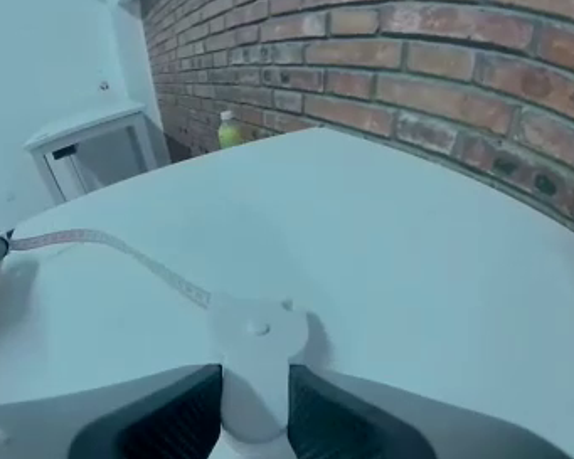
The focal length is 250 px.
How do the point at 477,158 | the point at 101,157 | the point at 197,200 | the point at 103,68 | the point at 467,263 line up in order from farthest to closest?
the point at 101,157 > the point at 103,68 > the point at 477,158 > the point at 197,200 > the point at 467,263

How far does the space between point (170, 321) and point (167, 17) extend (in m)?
1.440

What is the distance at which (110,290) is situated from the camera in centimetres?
18.4

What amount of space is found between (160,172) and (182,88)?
1.015 meters

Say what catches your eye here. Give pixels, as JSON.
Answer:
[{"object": "white tape measure case", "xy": [256, 370]}]

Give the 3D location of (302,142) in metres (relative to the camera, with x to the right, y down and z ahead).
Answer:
(0.030, -0.164, 0.468)

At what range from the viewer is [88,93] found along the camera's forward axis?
1.340 meters

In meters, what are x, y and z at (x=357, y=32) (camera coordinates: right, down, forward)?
(0.133, -0.353, 0.397)

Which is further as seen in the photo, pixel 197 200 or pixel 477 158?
pixel 477 158

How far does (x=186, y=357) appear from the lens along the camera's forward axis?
144 mm

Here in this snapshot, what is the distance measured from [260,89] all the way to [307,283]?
25.74 inches

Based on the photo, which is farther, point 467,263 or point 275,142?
point 275,142

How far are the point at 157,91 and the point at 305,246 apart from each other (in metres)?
1.806

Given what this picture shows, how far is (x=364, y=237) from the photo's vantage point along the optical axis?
0.243 metres

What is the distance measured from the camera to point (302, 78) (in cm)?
54.2

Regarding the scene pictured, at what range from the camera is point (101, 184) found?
168.4cm

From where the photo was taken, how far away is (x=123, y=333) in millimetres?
153

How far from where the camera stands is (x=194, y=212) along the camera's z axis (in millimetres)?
277
